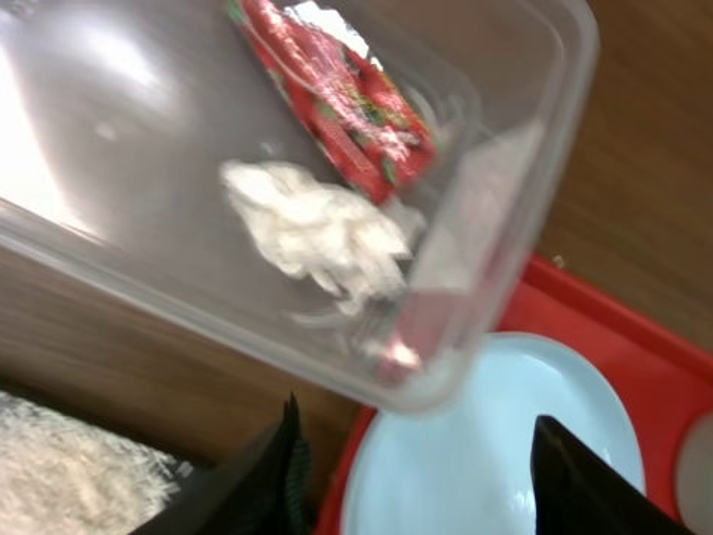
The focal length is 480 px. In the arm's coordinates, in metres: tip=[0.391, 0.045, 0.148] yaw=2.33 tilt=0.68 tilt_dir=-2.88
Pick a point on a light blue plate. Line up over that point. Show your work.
Light blue plate: at (440, 477)
Going straight down, the gripper lands at: (345, 398)
Error right in the image ≈ 0.075 m
Error up in the image ≈ -0.057 m
Image right, in the arm's axes = (cos(yaw), sin(yaw)) = (cos(2.33), sin(2.33)) = (-0.688, 0.725)
Image up, in the arm's axes = (-sin(yaw), cos(yaw)) = (-0.725, -0.688)
Move = error right × image right + error up × image up = 0.075 × (-0.688, 0.725) + (-0.057) × (-0.725, -0.688) = (-0.010, 0.094) m
Target = tip + move = (0.391, 0.045) + (-0.010, 0.094) = (0.381, 0.139) m
Length of the move = √((-0.010)² + 0.094²) = 0.095 m
Lined up already (within 0.02 m)? 0.095 ≥ 0.02, so no
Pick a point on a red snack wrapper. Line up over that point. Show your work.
Red snack wrapper: at (367, 128)
Going straight down, the gripper lands at: (345, 398)
Error right in the image ≈ 0.025 m
Error up in the image ≈ 0.125 m
Image right, in the arm's axes = (cos(yaw), sin(yaw)) = (cos(2.33), sin(2.33)) = (-0.688, 0.725)
Image up, in the arm's axes = (-sin(yaw), cos(yaw)) = (-0.725, -0.688)
Move = error right × image right + error up × image up = 0.025 × (-0.688, 0.725) + 0.125 × (-0.725, -0.688) = (-0.108, -0.068) m
Target = tip + move = (0.391, 0.045) + (-0.108, -0.068) = (0.283, -0.023) m
Length of the move = √((-0.108)² + (-0.068)²) = 0.128 m
Lined up already (within 0.02 m)? 0.128 ≥ 0.02, so no
